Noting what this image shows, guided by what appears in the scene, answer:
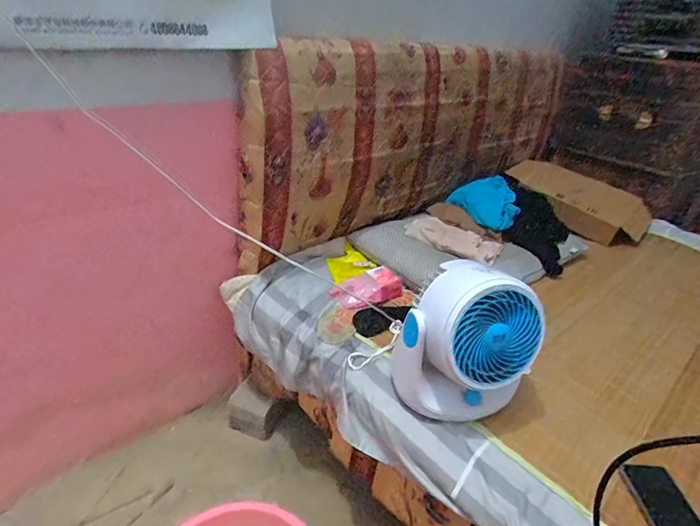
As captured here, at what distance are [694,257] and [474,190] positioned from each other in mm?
701

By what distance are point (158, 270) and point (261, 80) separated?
1.522ft

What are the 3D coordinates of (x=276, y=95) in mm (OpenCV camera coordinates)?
(-141, -319, 794)

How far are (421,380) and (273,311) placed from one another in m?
0.374

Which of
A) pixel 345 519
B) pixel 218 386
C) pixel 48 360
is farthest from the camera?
pixel 218 386

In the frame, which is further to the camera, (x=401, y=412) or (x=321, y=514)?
(x=321, y=514)

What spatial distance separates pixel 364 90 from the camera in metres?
0.954

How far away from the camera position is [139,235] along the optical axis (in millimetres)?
855

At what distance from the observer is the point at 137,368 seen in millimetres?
1019

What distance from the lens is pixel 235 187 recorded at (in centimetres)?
91.6

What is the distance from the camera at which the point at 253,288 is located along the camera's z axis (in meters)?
0.969

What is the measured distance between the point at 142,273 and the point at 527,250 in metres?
1.005

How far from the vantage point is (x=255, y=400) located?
1099mm

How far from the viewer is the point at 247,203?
918 millimetres

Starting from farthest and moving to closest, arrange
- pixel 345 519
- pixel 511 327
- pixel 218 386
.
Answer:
pixel 218 386 → pixel 345 519 → pixel 511 327

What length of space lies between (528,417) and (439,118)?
0.866 m

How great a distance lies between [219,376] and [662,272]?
1.319m

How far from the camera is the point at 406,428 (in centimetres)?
71.6

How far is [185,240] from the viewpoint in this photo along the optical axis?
90.7cm

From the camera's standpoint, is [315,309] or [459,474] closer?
[459,474]

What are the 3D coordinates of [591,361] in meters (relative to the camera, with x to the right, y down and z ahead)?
(0.561, 0.228, 0.968)

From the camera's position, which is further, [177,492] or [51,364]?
[177,492]

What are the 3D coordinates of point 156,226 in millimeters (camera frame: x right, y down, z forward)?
(-400, -74, 860)
